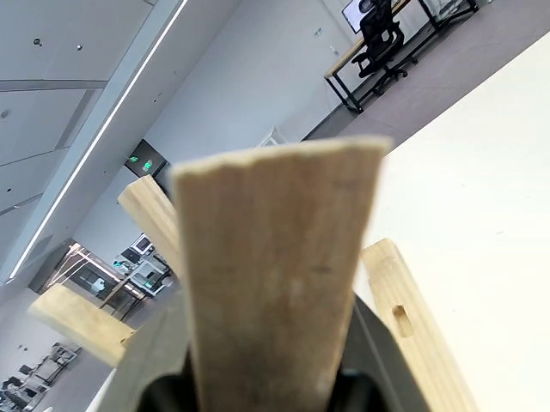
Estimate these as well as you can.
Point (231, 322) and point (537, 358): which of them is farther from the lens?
Point (537, 358).
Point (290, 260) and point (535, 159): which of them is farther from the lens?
Point (535, 159).
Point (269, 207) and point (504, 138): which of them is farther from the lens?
Point (504, 138).
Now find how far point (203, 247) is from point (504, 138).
About 0.345 meters.
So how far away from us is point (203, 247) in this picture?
About 0.045 meters.
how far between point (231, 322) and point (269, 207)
About 0.025 meters.
